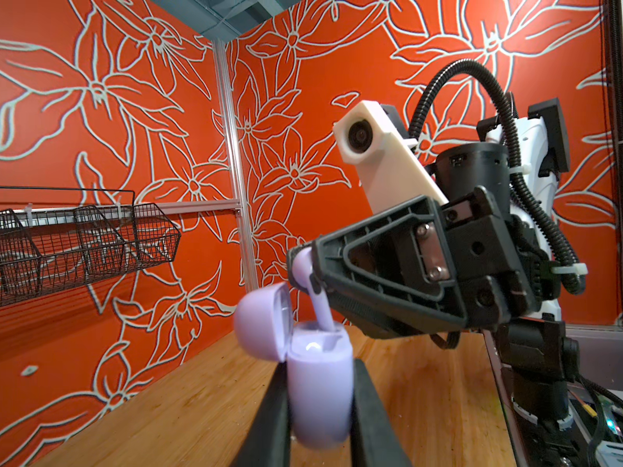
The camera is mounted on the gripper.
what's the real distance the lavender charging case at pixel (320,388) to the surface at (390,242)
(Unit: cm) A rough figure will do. 10 centimetres.
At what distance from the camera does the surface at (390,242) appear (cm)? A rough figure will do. 15 centimetres.
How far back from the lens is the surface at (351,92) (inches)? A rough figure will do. 30 inches.
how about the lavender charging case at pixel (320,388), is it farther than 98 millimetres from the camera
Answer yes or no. No.
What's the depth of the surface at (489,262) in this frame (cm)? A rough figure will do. 12 centimetres.
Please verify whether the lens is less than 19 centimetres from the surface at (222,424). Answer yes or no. No.
